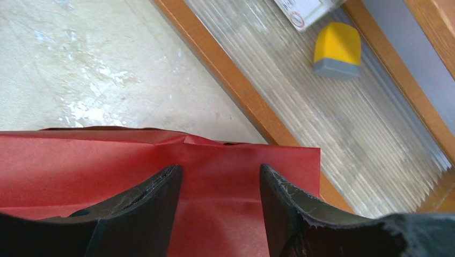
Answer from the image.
Q1. Do I correct left or right to get aligned with the red paper near (68, 168)?
A1. left

